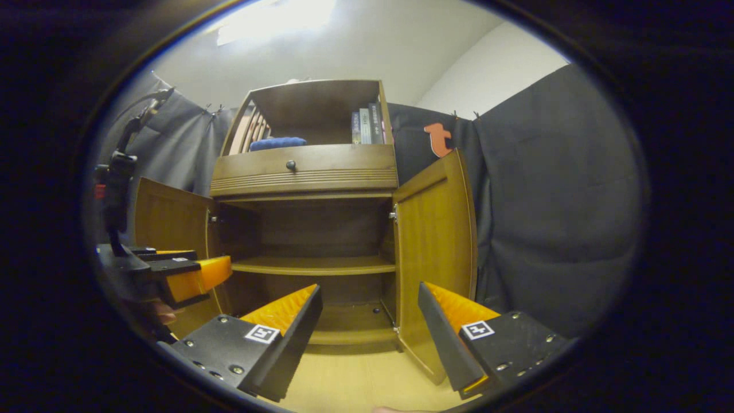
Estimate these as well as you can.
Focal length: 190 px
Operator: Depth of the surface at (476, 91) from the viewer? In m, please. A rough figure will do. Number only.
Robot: 1.13
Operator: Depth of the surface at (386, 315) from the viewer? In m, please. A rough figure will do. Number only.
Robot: 0.60
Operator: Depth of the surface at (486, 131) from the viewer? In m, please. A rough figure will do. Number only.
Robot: 0.99
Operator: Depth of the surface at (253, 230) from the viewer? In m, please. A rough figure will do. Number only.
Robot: 0.66
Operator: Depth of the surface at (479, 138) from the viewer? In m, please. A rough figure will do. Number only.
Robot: 1.07
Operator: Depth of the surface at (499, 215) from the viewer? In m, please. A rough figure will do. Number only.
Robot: 0.88
